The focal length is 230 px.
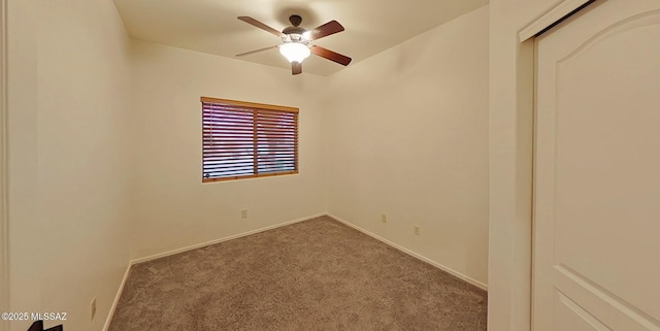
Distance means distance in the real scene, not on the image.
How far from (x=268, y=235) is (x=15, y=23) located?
320 centimetres

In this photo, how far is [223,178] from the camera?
322 centimetres

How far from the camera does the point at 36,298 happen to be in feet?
1.84

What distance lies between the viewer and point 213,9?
210cm

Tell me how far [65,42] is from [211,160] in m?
2.05

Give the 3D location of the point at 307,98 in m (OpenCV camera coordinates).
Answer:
(-0.38, -1.15, 3.94)

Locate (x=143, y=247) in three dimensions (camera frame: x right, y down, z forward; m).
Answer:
(-2.16, 0.96, 2.66)

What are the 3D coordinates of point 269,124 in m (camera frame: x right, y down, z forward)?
(-0.95, -0.65, 3.60)

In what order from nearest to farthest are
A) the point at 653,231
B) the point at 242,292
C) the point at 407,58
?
the point at 653,231 < the point at 242,292 < the point at 407,58

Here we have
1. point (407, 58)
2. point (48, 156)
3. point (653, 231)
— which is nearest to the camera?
point (653, 231)

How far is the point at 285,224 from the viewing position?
3.76 m

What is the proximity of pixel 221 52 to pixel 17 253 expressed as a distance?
3.10 meters

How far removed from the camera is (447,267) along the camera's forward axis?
2.42 metres

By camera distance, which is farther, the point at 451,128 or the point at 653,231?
the point at 451,128

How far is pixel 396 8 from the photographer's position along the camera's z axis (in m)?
2.09

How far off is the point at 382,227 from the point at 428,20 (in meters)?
2.49

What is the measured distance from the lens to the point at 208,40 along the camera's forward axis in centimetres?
266

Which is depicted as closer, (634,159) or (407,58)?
(634,159)

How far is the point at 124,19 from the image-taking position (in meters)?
2.21

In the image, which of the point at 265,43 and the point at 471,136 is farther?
the point at 265,43

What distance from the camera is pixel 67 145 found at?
3.92 ft

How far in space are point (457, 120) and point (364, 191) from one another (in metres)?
1.63

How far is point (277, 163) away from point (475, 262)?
2894 mm
